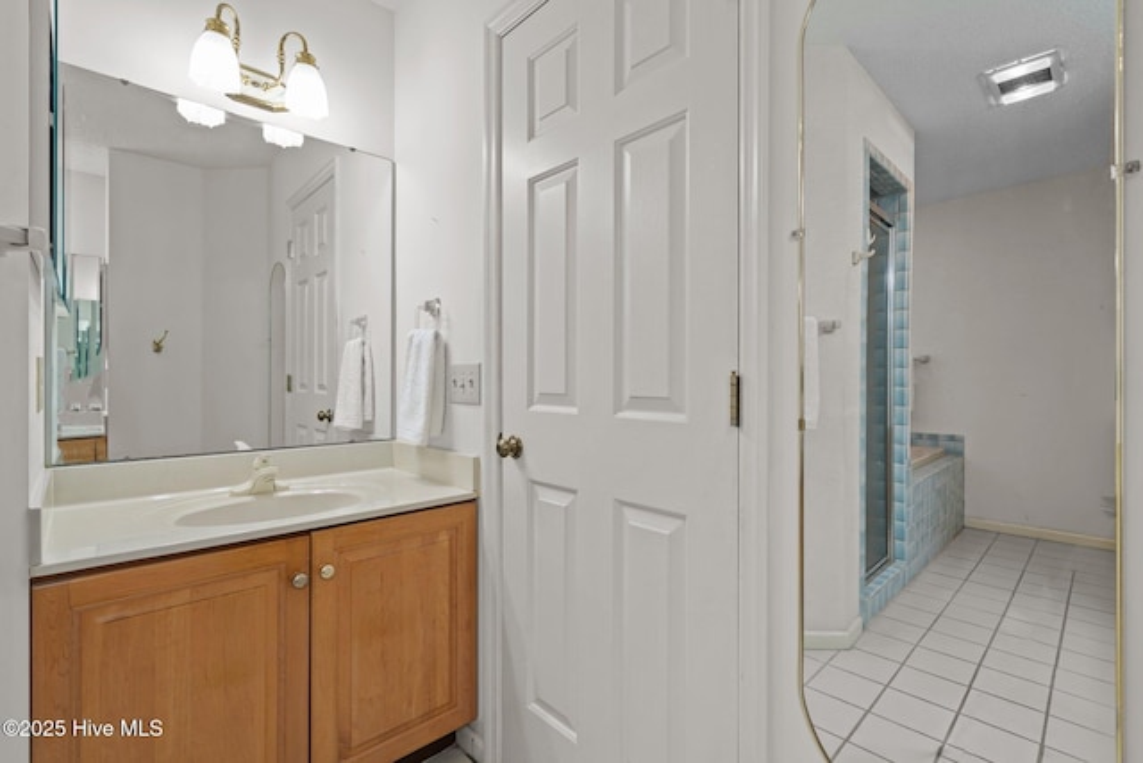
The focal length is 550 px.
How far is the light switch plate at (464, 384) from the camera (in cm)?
168.8
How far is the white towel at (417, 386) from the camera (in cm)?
174.8
